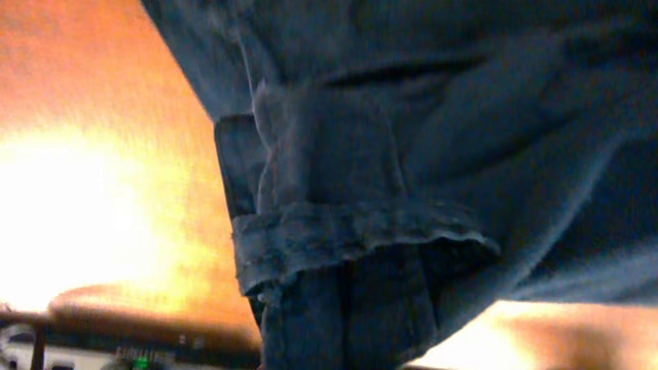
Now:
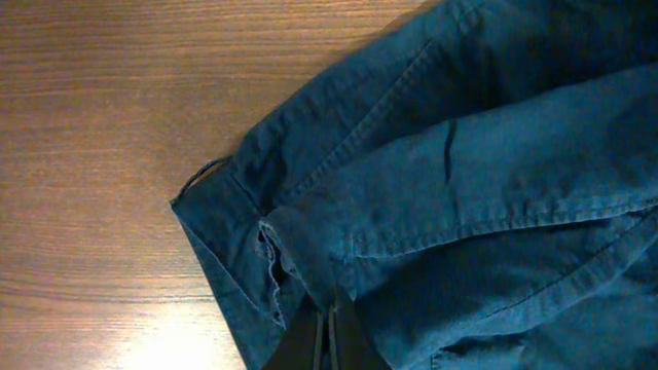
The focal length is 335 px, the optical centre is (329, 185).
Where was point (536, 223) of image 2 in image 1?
out of view
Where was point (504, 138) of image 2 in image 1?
out of view
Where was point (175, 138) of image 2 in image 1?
out of view
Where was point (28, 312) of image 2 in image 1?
out of view
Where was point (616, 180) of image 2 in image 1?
out of view
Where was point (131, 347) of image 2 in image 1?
out of view
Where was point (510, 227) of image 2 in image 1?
out of view
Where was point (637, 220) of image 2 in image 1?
out of view
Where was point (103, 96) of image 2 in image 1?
out of view
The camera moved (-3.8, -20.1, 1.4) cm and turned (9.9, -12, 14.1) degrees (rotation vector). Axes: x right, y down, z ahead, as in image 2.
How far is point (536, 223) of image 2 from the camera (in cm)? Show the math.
In image 1: out of view, so can't triangulate
Estimated depth ~ 19.6 cm
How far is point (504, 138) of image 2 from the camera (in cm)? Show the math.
In image 1: out of view, so can't triangulate
Estimated depth ~ 19.7 cm
